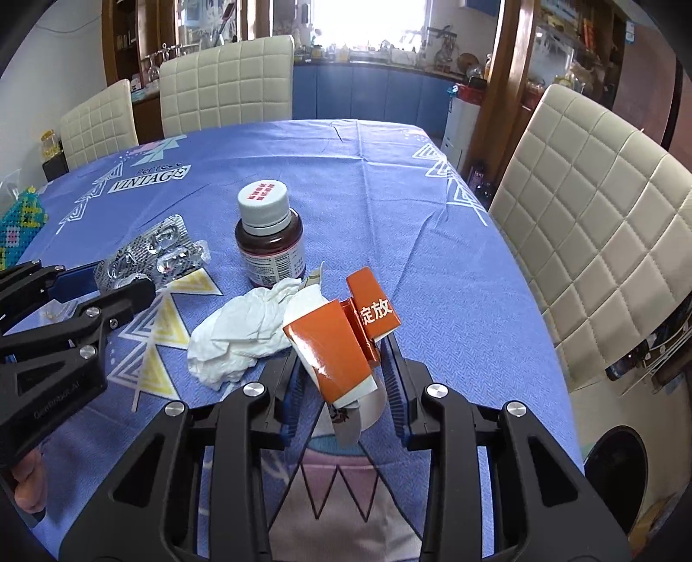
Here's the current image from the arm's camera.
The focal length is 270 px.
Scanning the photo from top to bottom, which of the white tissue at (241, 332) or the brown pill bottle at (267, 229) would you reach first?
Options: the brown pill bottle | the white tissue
the brown pill bottle
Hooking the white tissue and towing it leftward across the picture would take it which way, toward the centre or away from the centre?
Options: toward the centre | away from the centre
away from the centre
